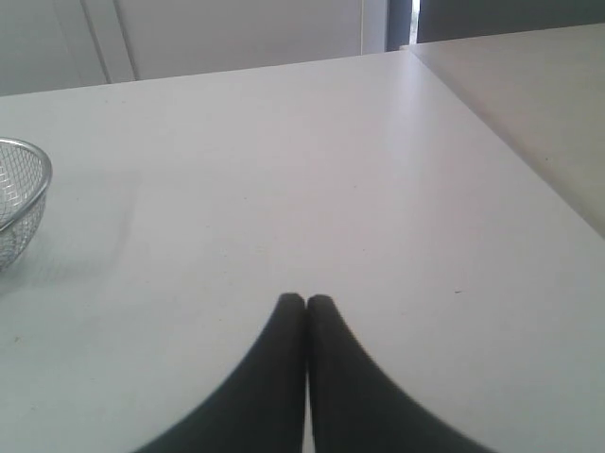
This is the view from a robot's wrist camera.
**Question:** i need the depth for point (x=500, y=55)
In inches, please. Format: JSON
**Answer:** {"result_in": 27.0}

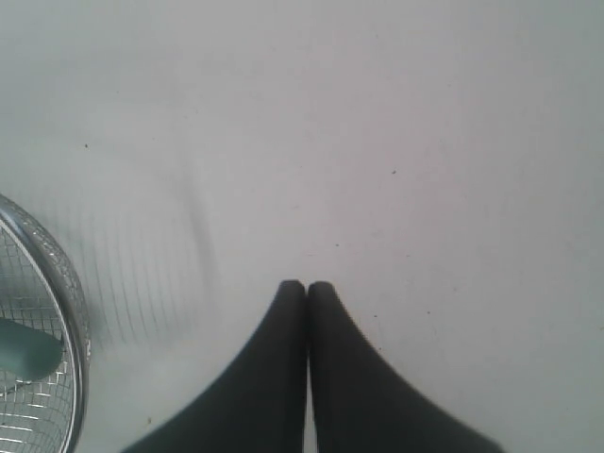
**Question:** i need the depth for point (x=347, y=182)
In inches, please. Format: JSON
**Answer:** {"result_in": 9.1}

